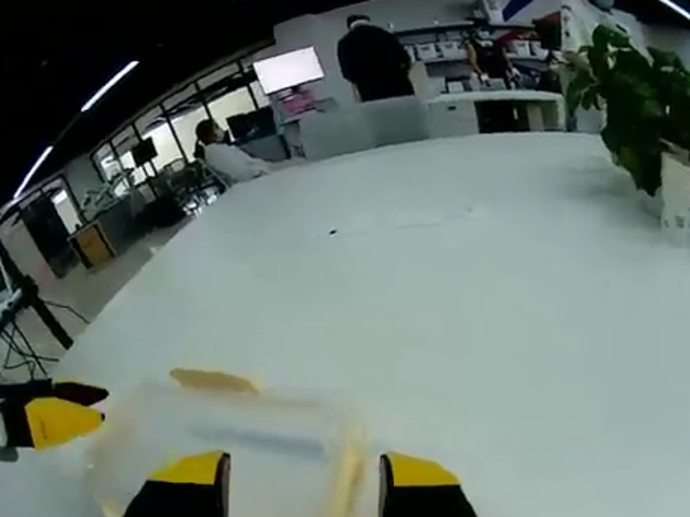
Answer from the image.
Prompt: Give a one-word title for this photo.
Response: Office

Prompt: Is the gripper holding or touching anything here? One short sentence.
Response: It doesn't look to be gripping anything, though a blurry, pale, see-through item with yellowish edges is just in front of the jaws.

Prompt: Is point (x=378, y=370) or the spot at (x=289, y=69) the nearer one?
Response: point (x=378, y=370)

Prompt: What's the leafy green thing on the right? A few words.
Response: A plant in a white pot

